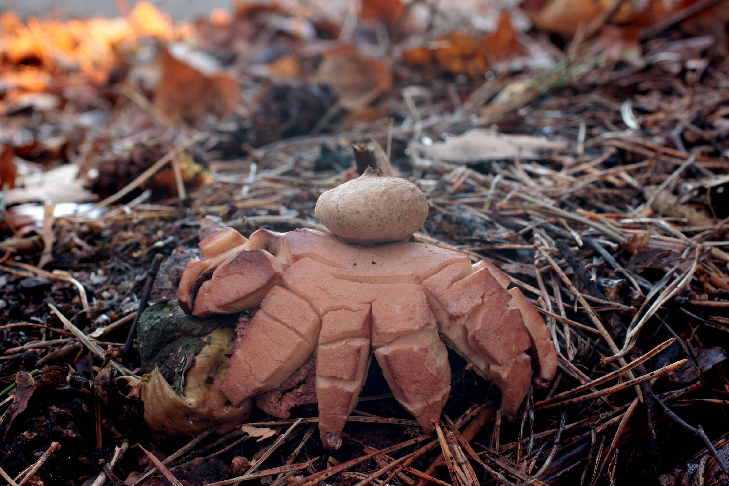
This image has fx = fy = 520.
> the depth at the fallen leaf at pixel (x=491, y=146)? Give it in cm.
19.7 cm
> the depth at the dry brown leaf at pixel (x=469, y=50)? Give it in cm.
29.7 cm
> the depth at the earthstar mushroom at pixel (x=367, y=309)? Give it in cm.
10.5 cm
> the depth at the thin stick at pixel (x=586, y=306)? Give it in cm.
13.0 cm
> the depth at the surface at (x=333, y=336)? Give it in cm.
10.4 cm
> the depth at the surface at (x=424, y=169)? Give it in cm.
19.0 cm
